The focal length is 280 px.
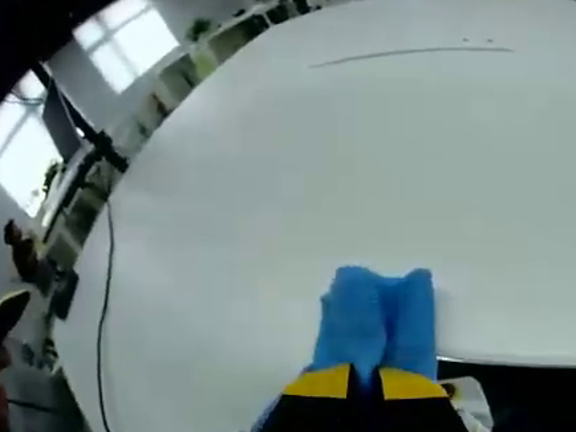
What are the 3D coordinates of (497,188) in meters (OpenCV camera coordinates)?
(0.132, -0.021, 0.143)

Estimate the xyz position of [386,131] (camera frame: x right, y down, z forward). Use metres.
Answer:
(0.083, -0.075, 0.225)

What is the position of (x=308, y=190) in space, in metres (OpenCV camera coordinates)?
(0.016, -0.021, 0.224)

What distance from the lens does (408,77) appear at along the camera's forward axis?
0.271 meters

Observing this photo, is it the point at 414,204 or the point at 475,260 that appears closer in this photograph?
the point at 475,260

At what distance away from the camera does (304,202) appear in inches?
8.57

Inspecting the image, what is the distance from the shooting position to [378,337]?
9.8cm

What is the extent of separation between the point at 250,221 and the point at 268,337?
103mm

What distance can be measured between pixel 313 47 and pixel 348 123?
353mm

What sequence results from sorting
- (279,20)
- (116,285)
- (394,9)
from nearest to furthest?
(116,285)
(394,9)
(279,20)

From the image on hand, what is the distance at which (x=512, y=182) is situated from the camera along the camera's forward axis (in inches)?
5.47

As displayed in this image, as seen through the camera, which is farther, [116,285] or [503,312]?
[116,285]

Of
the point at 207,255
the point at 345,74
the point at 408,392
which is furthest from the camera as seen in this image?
the point at 345,74

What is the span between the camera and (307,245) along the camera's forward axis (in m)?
0.190

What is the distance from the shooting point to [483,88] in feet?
0.679

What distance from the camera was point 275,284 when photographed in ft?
0.603

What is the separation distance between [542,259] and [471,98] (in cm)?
17.4

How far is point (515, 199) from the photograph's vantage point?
132 millimetres

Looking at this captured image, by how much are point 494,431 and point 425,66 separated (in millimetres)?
355

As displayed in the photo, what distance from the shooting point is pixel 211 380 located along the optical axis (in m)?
0.163

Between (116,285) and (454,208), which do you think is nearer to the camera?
(454,208)

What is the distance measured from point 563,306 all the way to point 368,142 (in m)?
0.193

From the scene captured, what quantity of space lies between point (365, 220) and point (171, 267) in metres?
0.192
